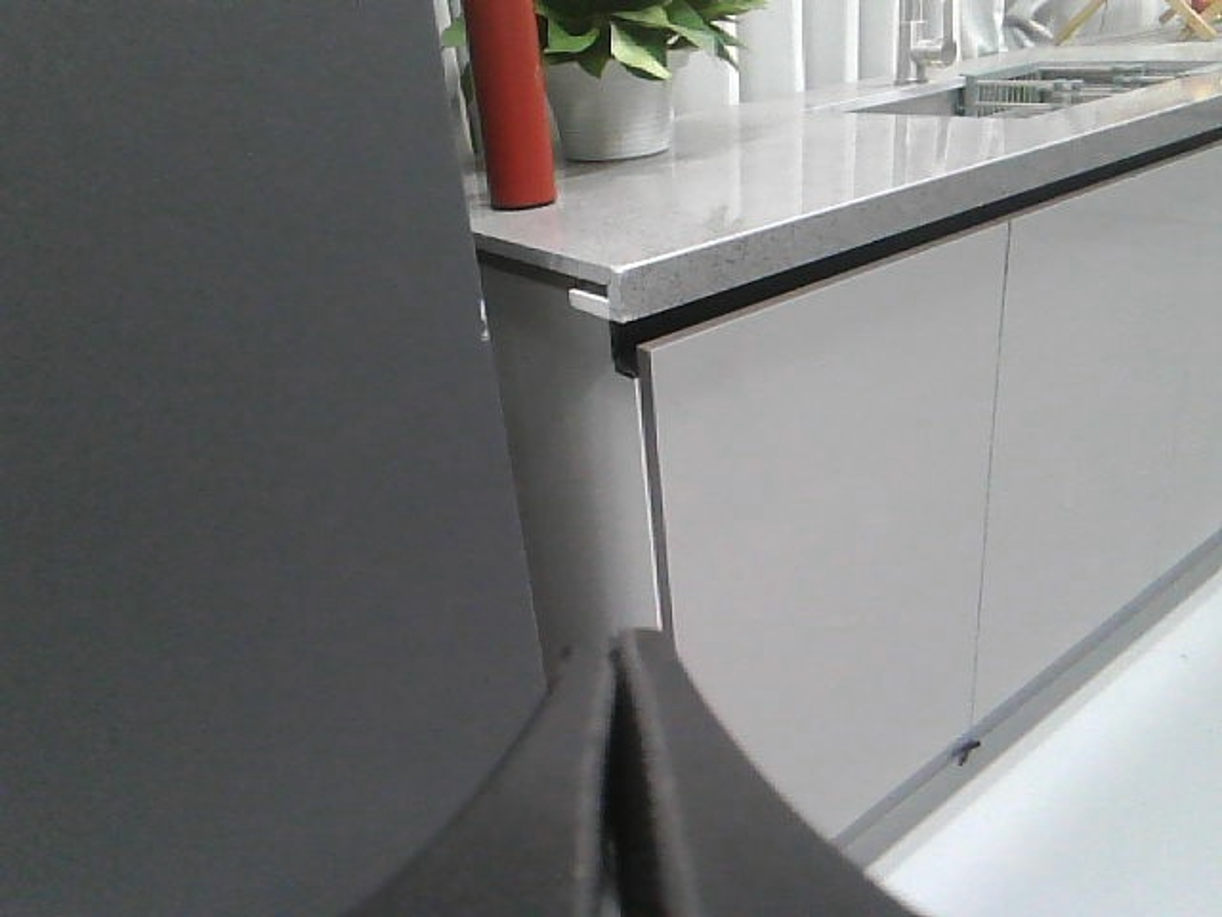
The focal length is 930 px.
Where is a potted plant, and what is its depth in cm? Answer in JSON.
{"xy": [611, 58], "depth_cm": 103.5}
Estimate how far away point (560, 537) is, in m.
0.892
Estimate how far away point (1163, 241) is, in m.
1.150
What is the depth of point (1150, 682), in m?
1.437
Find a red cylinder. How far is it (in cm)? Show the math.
Pixel: (506, 98)
Edge pixels: (477, 107), (547, 97)
Span in the image = sqrt((547 - 477)^2 + (107 - 97)^2) = 71 px
Actual span: about 6.5 cm
Depth = focal length * actual span / span in the image = 930 * 6.5 / 71 = 85.1 cm
